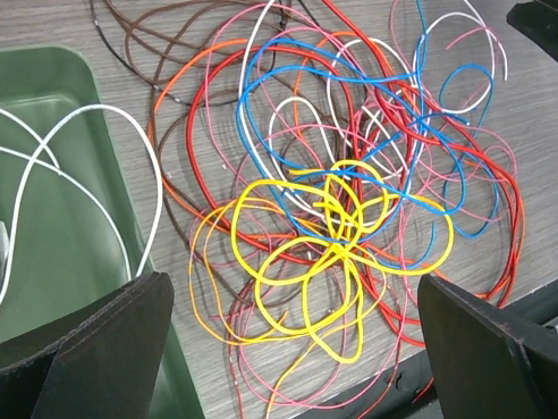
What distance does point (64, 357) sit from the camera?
8.3 centimetres

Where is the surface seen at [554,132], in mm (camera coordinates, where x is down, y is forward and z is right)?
(-77, 427, 272)

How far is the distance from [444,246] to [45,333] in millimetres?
319

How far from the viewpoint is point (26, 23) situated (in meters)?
0.247

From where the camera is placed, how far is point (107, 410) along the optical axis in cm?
10.0

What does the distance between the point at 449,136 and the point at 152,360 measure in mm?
314

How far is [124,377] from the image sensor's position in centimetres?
11.0

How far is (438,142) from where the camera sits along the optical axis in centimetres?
35.7

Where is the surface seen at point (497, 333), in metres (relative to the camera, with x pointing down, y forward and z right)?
(0.026, 0.089, 0.045)

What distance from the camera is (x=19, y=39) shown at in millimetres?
245

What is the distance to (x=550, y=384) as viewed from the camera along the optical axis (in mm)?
68

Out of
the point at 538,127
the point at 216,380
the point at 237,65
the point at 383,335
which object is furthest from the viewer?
the point at 538,127

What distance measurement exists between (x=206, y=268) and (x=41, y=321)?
0.295 feet

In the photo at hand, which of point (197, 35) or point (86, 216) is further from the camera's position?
point (197, 35)

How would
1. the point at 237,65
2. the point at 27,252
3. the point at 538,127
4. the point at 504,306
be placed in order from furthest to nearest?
the point at 538,127
the point at 504,306
the point at 237,65
the point at 27,252

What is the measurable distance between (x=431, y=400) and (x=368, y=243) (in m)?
0.142

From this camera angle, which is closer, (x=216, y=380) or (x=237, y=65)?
(x=216, y=380)

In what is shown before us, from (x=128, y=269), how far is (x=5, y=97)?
10.7 centimetres

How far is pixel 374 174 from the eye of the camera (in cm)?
31.4

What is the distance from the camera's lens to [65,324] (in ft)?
0.325

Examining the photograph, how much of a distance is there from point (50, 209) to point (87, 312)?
6.23 inches

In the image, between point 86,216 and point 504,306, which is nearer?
point 86,216

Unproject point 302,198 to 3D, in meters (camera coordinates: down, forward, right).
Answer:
(-0.007, 0.305, 0.016)
